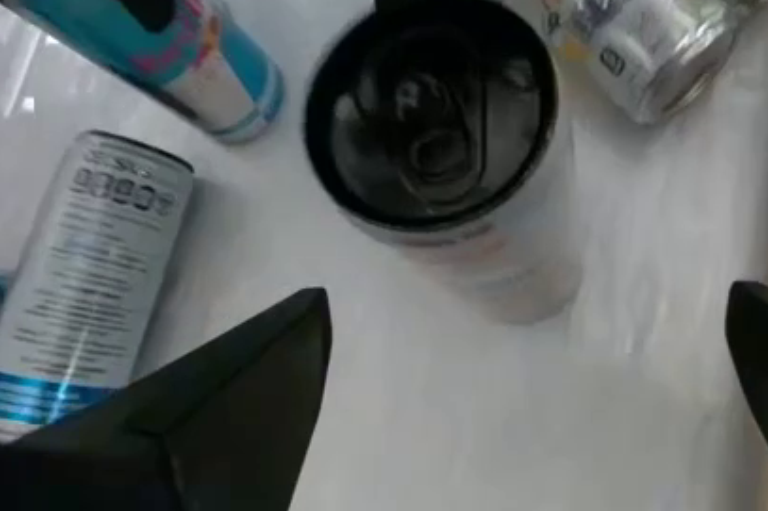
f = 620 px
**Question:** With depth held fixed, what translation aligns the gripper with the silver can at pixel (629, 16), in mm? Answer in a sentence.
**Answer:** Pointing the fingers straight at the silver can at pixel (629, 16) calls for a shift of 50 millimeters right and 46 millimeters up.

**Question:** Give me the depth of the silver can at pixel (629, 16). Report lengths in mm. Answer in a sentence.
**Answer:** In camera coordinates, the silver can at pixel (629, 16) has a depth of 233 millimeters.

